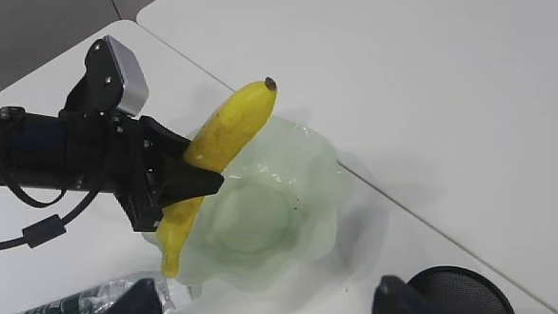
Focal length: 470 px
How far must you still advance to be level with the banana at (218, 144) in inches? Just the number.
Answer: 9.6
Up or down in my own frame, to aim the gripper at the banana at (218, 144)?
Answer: down
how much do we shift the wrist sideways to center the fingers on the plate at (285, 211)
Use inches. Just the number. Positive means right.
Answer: 1.2
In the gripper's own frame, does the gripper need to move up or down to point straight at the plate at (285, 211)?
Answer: down
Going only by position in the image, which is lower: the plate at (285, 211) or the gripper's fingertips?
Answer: the gripper's fingertips
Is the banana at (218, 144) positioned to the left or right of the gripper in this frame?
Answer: left
